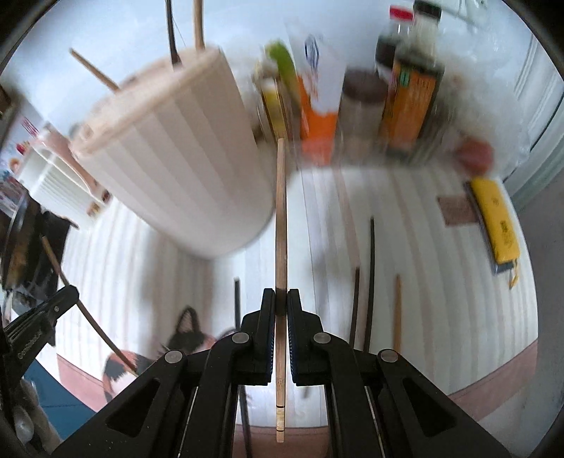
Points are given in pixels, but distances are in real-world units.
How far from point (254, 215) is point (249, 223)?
0.038ft

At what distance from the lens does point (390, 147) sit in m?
0.272

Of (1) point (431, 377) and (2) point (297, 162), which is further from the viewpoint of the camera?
(2) point (297, 162)

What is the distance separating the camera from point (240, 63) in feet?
0.729

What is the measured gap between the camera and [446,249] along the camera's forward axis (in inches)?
9.76

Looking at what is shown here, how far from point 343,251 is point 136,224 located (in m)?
0.344

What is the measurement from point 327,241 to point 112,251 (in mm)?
374

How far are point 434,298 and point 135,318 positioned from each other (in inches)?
16.95

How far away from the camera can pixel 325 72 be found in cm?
16.7

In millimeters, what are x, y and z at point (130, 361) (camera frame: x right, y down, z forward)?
(-229, 187, 234)

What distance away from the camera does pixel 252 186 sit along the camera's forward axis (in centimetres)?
23.2

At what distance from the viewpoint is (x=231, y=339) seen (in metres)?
0.076

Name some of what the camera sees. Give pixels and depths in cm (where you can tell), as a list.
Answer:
- pale wooden chopstick (281,218): 14.0 cm
- holder (183,159)

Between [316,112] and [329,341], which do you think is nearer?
[329,341]

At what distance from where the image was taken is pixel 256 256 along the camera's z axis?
283mm

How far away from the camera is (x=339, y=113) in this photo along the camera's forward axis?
23.0cm

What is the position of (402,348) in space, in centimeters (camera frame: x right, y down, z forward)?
(14.8, 13.4, 21.2)

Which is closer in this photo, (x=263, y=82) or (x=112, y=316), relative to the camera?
(x=263, y=82)
